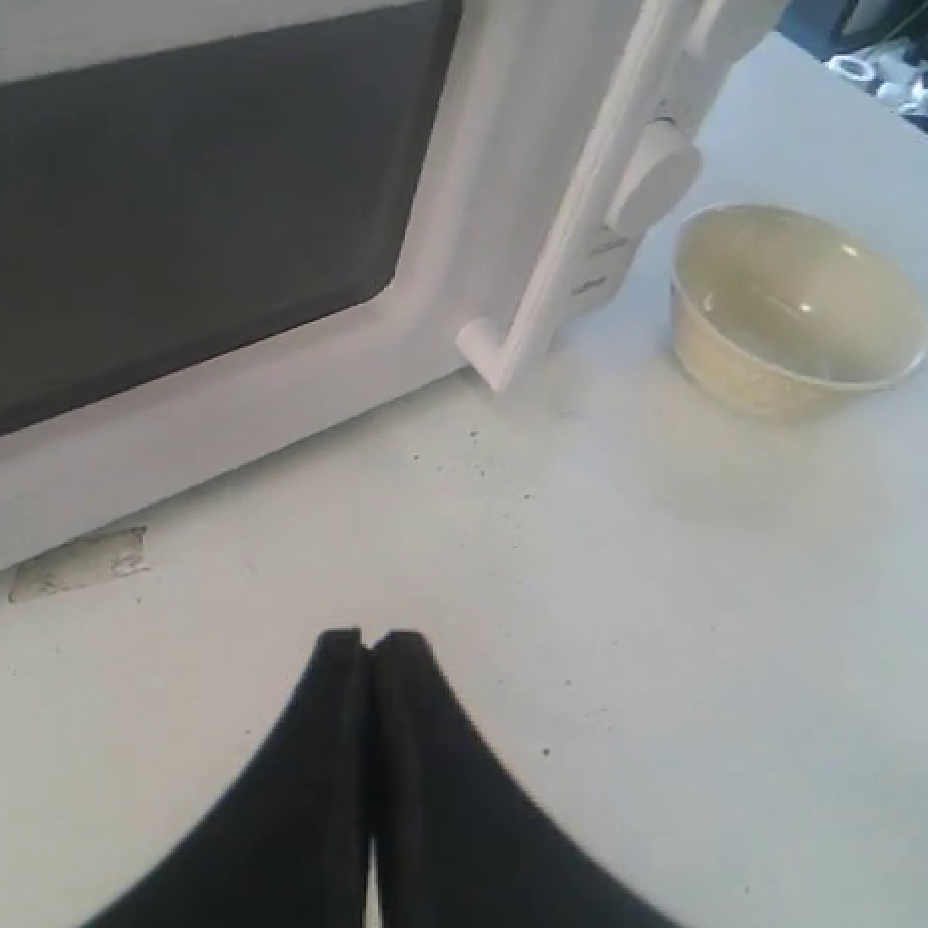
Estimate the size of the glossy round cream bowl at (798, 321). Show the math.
Actual span ~ 12.4 cm
Opposite edges: (673, 311), (924, 311)
Span in the image = 924 - 673 = 251 px
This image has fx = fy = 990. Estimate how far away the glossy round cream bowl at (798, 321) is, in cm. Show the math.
Depth = focal length * actual span / span in the image = 990 * 12.4 / 251 = 48.9 cm
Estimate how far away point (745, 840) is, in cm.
35.1
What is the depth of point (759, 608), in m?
0.42
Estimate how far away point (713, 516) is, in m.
0.46
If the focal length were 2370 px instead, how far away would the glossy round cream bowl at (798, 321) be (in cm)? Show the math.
Depth = focal length * actual span / span in the image = 2370 * 12.4 / 251 = 117.1 cm
